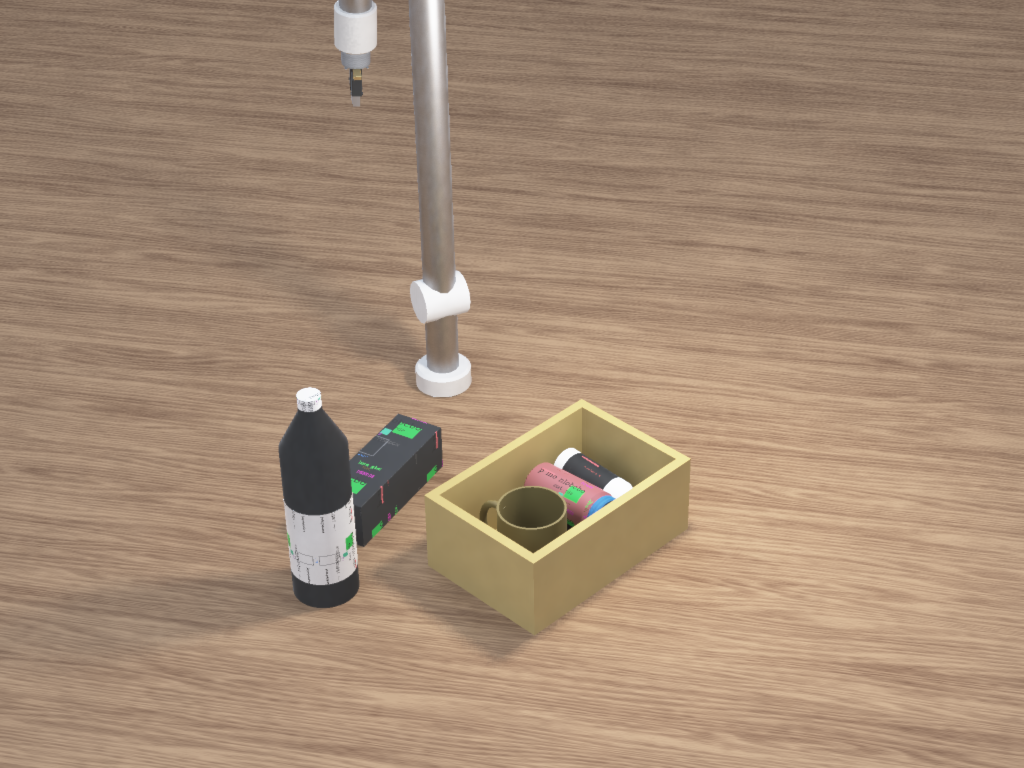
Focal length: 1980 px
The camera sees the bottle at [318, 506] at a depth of 8.2 feet.
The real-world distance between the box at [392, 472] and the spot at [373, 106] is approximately 4.1 feet.
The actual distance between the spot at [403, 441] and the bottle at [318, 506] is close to 1.0 feet.
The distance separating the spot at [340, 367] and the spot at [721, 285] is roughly 2.1 feet.
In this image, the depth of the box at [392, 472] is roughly 8.9 feet.
